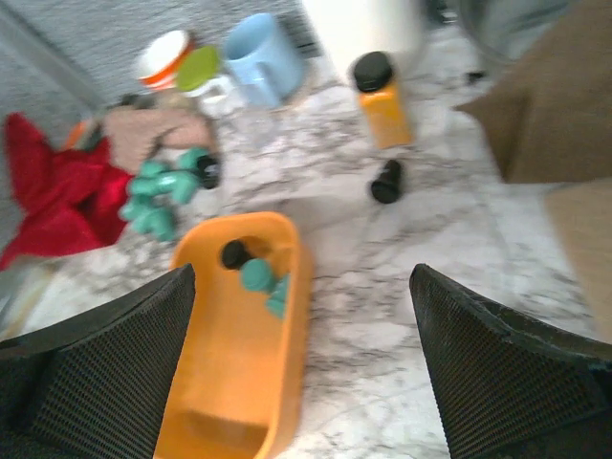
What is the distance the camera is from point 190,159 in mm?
553

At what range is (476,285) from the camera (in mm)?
339

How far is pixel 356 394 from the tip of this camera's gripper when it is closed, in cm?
24.1

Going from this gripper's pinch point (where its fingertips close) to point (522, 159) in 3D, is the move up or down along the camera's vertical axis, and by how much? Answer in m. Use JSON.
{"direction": "up", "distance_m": 0.082}

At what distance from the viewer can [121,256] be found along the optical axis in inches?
22.62

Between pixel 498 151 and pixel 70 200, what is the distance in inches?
27.35

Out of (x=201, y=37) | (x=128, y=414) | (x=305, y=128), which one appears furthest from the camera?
(x=201, y=37)

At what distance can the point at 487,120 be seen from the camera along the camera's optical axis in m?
0.391

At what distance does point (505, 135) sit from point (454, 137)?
52 mm

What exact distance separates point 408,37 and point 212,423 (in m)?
0.484

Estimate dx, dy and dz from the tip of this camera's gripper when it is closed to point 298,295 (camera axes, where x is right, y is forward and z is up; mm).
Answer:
(-3, 206, -42)

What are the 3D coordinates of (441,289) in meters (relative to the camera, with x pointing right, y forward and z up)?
(0.041, 0.114, -0.018)

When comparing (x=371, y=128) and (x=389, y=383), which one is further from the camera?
(x=371, y=128)

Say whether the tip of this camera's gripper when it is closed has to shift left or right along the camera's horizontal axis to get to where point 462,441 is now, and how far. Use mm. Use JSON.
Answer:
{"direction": "right", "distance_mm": 47}

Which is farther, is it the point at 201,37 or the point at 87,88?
the point at 87,88

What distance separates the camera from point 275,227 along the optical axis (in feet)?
1.337

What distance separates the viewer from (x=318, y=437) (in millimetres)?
342

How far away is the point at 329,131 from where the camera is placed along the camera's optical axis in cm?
49.8

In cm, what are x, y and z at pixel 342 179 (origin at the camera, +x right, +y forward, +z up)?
(4.2, 45.5, 6.3)

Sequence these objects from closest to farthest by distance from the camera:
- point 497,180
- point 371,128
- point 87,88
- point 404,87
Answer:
point 497,180
point 371,128
point 404,87
point 87,88

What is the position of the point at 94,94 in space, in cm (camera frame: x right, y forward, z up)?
(-47.6, 82.7, 30.6)

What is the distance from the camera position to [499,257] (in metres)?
0.340

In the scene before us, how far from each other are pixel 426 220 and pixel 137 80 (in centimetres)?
69.9

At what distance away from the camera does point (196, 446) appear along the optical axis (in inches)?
14.61

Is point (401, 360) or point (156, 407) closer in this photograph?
point (156, 407)

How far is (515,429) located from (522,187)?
1.107 feet

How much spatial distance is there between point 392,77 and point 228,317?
0.313 m
